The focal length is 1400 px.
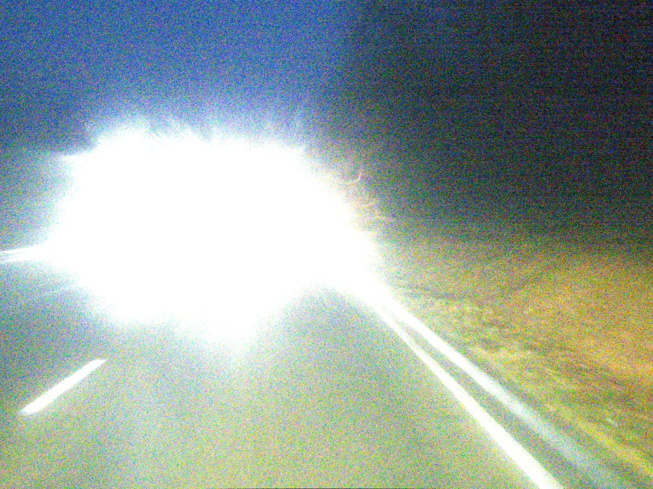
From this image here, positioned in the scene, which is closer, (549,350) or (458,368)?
(458,368)

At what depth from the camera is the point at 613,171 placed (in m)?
29.2

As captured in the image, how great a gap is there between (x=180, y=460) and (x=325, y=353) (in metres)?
7.15

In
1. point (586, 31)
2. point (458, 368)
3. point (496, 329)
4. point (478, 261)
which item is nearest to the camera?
point (458, 368)

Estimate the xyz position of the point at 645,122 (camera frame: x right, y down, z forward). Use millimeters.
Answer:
(5950, -2257, 26131)

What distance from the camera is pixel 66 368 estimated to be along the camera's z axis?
557 inches

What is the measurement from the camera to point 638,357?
44.3ft

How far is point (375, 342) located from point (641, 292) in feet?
10.9

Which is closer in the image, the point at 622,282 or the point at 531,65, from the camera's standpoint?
the point at 622,282

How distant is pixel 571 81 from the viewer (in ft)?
111

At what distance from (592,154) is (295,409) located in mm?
20690

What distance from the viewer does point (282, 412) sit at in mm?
11078

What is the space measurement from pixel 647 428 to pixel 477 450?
125 centimetres

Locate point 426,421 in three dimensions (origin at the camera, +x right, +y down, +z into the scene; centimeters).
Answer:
(75, 133, 1060)

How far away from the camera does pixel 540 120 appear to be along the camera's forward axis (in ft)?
125

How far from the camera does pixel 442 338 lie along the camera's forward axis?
17.7 meters

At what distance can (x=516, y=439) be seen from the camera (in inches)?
388

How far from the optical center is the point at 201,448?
9.13 metres

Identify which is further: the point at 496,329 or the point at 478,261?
the point at 478,261

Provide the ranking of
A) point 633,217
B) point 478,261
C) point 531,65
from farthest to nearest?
point 531,65, point 478,261, point 633,217

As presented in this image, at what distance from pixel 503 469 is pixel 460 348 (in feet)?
23.7

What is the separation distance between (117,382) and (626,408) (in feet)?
15.6

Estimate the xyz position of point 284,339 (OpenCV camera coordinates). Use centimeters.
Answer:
(-53, 119, 1759)
